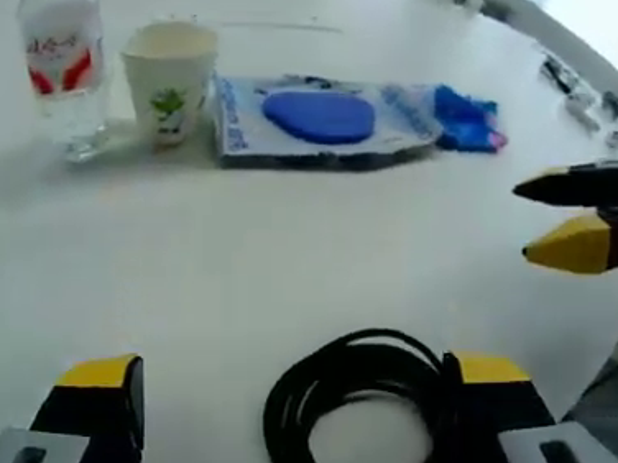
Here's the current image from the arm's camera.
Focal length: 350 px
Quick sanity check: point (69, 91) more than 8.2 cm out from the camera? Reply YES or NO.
YES.
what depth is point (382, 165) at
Measured from the camera, point (382, 165) is 29.8 cm away.
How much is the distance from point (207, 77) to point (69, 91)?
The distance from point (207, 77) to point (69, 91) is 9.7 cm.
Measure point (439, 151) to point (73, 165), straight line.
From point (439, 151) to point (73, 165) it is 33.7 cm.
